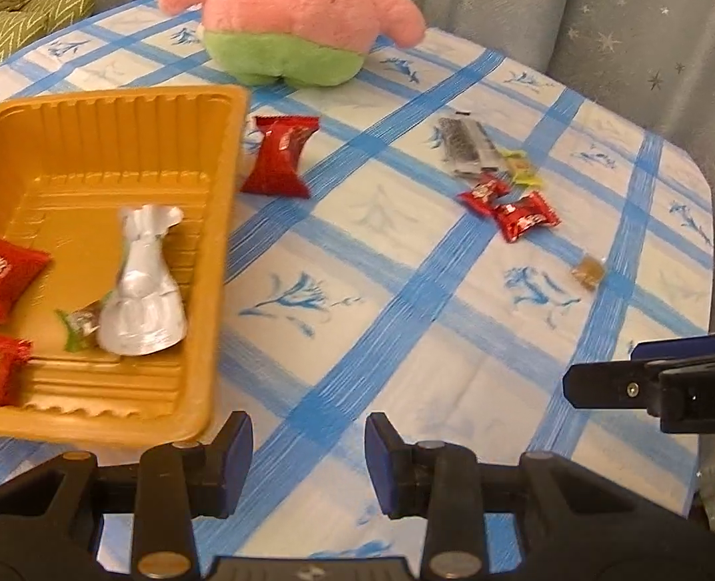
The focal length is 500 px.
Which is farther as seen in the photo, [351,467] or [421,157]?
[421,157]

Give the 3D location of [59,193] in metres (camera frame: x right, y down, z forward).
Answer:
(-0.232, -0.079, 0.335)

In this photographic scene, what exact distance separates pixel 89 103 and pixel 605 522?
390 millimetres

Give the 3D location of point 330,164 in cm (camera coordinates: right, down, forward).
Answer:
(-2.1, -10.1, 38.7)

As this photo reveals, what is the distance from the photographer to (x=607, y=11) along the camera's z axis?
54.0cm

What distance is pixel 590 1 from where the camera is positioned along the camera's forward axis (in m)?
0.540

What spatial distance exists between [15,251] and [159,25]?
1.360 feet

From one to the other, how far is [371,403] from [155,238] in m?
0.164

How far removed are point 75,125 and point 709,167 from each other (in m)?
0.745

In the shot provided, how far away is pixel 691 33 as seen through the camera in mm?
470

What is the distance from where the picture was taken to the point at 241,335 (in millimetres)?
283

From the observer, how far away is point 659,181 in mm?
462

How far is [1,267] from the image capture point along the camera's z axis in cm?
25.3

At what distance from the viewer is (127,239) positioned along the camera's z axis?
28.9 cm

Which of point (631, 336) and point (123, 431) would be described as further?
point (631, 336)

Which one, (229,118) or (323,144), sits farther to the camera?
(323,144)

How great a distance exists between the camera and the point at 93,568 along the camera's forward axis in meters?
0.052

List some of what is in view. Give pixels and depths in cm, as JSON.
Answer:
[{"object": "tray", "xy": [217, 227], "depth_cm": 24.6}]
